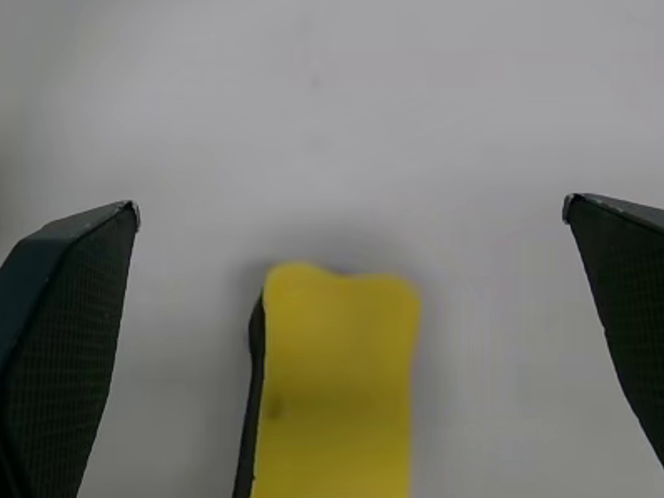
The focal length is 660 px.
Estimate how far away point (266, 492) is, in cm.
12.5
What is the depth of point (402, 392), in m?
0.137
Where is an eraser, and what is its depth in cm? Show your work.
Position in the image: (332, 407)
Edge pixels: (248, 408), (410, 430)
Size in the image = √((410 - 248)² + (430 - 408)²) = 163 px
Physical size ≈ 3.4 cm
Depth = focal length × physical size / size in the image = 660 × 3.4 / 163 = 13.8 cm
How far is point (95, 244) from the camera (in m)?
0.083
